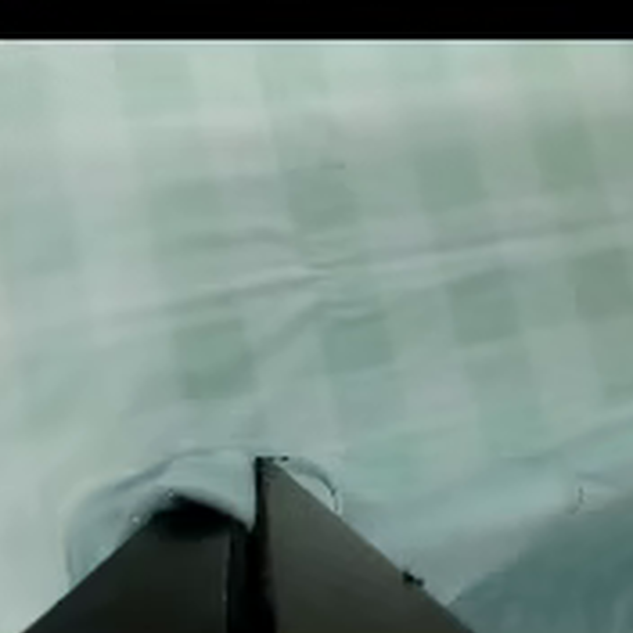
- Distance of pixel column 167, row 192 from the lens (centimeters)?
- Around 46.2 centimeters.
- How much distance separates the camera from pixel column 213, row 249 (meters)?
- Around 0.460 meters.
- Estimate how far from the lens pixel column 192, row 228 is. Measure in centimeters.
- Around 46.0 centimeters.
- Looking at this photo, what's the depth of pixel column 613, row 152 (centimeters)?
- Around 54.4 centimeters.
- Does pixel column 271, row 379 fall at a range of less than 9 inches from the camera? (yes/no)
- No.
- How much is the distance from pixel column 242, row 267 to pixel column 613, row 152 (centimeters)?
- Around 24.6 centimeters.
